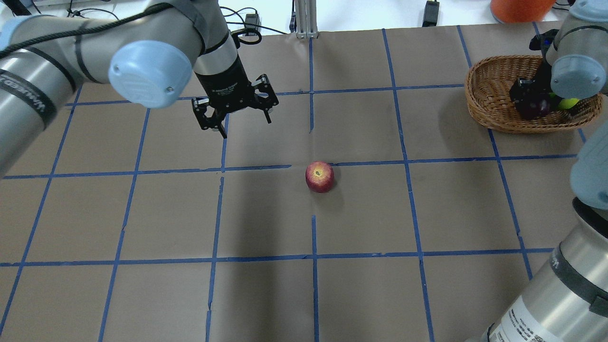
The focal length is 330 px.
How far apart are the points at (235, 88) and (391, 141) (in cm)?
50.7
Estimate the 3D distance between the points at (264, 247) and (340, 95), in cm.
48.7
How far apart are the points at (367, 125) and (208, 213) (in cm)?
48.9
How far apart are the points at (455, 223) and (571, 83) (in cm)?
36.9
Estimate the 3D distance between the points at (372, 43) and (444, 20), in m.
0.330
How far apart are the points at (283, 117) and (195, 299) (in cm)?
52.2
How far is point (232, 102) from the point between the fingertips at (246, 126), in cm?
8.5
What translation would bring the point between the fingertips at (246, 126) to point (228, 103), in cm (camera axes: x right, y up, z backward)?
-1.6, 2.9, 8.6
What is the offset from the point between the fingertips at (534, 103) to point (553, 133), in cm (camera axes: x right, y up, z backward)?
5.4, -7.7, -0.7
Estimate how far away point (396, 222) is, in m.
0.808
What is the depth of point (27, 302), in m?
0.776
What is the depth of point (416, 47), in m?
1.031
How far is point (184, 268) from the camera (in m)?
0.794
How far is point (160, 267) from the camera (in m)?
0.796
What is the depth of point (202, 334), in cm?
72.9
